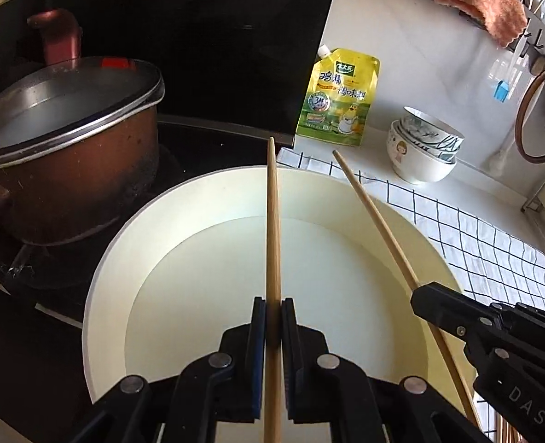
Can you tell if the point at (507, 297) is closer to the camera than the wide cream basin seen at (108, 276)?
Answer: no
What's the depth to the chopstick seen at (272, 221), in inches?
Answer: approximately 6.0 in
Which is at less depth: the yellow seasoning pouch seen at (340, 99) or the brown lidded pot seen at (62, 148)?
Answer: the brown lidded pot
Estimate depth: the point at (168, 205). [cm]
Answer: approximately 21.6 cm
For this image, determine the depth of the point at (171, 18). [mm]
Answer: approximately 325 mm
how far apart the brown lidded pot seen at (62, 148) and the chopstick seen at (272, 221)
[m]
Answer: approximately 0.134 m
